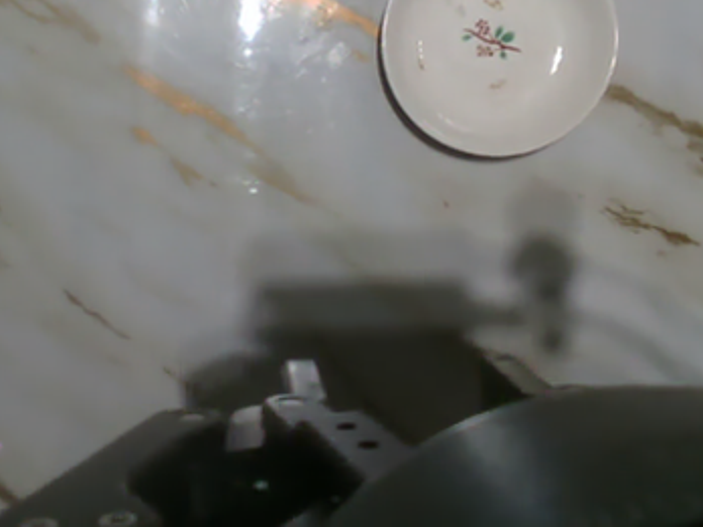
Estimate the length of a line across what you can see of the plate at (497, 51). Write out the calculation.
Actual span: about 10.2 cm
Edge pixels: (382, 41), (617, 41)
Span in the image = 617 - 382 = 235 px
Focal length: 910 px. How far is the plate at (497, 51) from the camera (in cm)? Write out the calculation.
Distance = focal length * actual span / span in the image = 910 * 10.2 / 235 = 39.5 cm
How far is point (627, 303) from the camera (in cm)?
42.9
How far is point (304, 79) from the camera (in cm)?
42.5
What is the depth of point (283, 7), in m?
0.423
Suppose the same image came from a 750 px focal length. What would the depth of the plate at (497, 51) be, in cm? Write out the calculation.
Distance = focal length * actual span / span in the image = 750 * 10.2 / 235 = 32.6 cm
